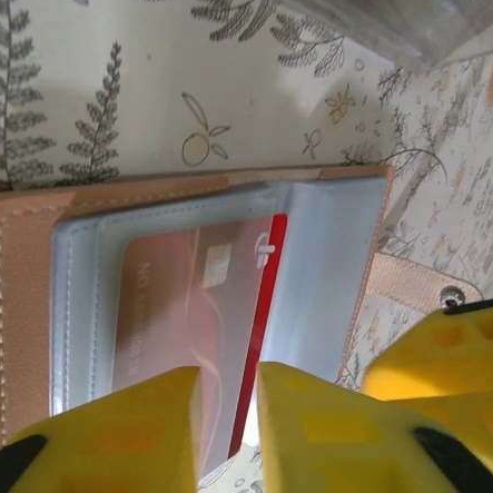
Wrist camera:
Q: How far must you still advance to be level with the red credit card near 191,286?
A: 1.6 centimetres.
